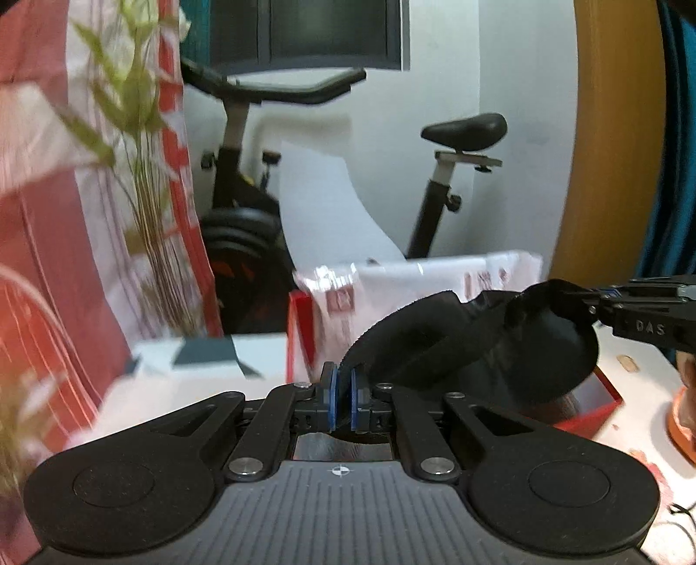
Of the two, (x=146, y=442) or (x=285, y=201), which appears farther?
(x=285, y=201)

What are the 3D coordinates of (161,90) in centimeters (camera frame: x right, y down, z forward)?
(-36.0, -40.7, 48.1)

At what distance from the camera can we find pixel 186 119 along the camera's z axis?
2.946 feet

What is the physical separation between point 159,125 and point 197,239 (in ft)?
0.981

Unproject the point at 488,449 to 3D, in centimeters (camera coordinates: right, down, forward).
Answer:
(3.3, 3.5, 6.1)

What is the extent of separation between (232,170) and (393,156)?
56.4cm

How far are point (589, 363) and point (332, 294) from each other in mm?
252

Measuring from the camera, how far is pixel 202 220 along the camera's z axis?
2.753 feet

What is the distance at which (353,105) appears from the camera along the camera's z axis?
963 millimetres

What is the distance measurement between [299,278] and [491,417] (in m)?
0.279

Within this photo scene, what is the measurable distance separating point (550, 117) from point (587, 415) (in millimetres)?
753

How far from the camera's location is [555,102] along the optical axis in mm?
566

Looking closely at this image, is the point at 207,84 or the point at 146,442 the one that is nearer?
the point at 146,442

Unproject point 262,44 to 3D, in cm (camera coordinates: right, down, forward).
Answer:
(-29.5, -92.8, 92.1)

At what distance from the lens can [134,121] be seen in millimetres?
420

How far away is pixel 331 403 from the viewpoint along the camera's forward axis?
10.4 centimetres

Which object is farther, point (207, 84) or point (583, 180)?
point (207, 84)

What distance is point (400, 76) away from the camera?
2.998ft

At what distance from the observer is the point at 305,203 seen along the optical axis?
2.865 ft

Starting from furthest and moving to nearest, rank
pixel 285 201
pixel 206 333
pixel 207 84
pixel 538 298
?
pixel 285 201
pixel 206 333
pixel 207 84
pixel 538 298

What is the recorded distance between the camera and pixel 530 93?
2.150 ft

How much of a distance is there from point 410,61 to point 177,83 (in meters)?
0.765

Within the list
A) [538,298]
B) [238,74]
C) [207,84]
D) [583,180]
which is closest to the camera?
[538,298]
